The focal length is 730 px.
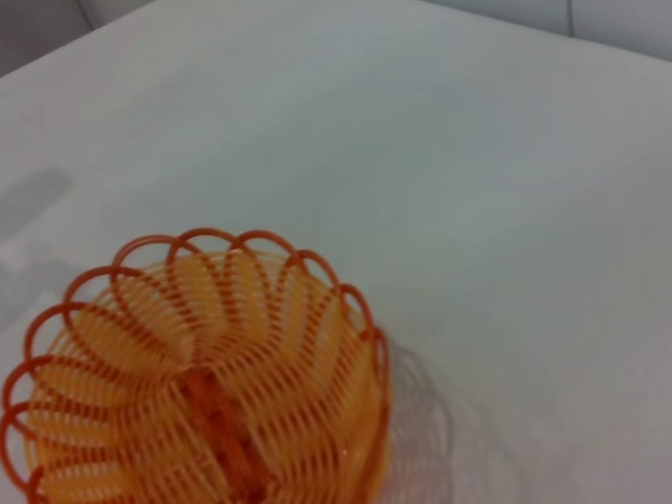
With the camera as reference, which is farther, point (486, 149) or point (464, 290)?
point (486, 149)

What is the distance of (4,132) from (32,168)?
0.283 ft

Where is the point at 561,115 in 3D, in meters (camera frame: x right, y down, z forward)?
(0.139, -0.084, 0.454)

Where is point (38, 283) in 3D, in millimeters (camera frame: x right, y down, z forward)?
(-178, 19, 451)

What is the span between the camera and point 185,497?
0.294m

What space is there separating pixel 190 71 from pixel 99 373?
0.374 metres

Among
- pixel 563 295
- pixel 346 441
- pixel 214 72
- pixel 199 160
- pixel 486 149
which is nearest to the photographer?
pixel 346 441

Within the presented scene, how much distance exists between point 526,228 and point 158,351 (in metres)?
0.195

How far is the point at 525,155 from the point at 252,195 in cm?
16.9

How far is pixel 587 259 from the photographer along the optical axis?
35.6 cm

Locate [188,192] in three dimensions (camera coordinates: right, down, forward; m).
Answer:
(-0.097, -0.039, 0.488)

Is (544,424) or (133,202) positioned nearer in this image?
(544,424)

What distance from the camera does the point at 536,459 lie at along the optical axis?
0.282m

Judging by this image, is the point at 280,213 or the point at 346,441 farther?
the point at 280,213

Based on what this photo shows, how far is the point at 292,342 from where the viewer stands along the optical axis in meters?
0.327

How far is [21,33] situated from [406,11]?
1548mm

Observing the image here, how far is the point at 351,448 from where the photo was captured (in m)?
0.290

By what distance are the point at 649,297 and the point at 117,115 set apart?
43.6 cm

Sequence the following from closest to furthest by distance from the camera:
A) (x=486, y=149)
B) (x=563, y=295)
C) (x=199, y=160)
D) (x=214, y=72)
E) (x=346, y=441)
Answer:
(x=346, y=441)
(x=563, y=295)
(x=486, y=149)
(x=199, y=160)
(x=214, y=72)

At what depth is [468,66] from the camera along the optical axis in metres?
0.528

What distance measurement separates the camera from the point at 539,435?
29.0 cm

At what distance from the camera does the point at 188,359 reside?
1.106 feet

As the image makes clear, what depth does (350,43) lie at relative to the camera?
60.2cm
